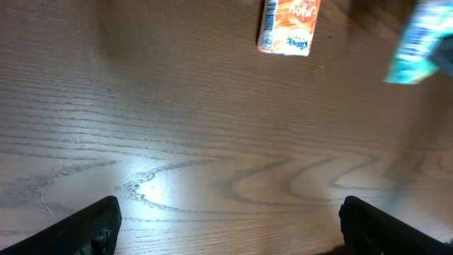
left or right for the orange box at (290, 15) Hmm, right.
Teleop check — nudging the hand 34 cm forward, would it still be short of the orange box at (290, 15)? No.
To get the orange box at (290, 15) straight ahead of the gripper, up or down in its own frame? You'd move up.
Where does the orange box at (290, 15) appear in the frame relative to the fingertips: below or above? The orange box at (290, 15) appears above the fingertips in the frame.
